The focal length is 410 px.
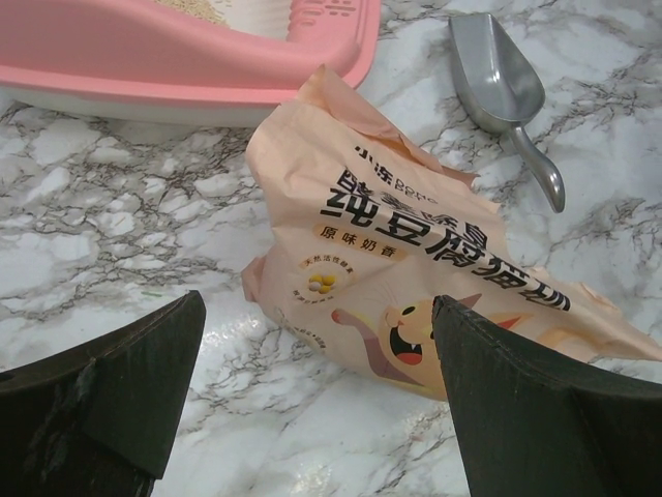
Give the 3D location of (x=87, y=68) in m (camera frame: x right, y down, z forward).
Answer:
(-0.179, -0.134, 0.291)

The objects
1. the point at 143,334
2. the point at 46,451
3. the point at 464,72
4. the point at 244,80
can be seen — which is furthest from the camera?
the point at 464,72

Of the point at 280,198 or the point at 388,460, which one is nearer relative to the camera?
the point at 280,198

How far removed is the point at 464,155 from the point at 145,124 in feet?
1.052

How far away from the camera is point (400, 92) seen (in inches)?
16.98

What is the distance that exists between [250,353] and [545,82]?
1.438 ft

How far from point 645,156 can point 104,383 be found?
22.17 inches

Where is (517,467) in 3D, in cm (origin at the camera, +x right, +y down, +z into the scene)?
(3.8, 4.4, 8.2)

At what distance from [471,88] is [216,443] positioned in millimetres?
409

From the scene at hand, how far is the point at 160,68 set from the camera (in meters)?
0.292

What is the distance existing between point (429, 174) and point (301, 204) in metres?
0.100

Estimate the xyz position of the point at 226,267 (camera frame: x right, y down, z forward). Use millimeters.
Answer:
(-96, 13, 362)

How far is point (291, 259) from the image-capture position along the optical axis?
0.228m

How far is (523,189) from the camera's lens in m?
0.422

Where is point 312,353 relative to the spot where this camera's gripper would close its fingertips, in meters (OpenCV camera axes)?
(-0.012, 0.069, 0.205)

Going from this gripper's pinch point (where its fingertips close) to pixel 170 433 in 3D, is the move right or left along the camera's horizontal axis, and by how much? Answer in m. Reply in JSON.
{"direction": "left", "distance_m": 0.042}

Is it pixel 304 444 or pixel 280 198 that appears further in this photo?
pixel 304 444

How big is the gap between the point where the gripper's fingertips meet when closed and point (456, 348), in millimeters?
52

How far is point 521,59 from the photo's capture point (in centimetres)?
42.2

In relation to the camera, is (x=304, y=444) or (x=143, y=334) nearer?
(x=143, y=334)

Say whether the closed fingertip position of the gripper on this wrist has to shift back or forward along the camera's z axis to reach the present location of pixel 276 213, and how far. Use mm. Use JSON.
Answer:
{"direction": "forward", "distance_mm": 63}

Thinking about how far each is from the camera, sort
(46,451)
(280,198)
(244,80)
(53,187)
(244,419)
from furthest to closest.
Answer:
(53,187)
(244,419)
(244,80)
(280,198)
(46,451)

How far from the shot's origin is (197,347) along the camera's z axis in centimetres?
14.2

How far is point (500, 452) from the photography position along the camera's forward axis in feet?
0.299

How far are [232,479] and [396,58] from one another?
43.9 cm

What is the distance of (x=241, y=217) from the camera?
14.75 inches

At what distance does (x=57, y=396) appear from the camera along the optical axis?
72mm
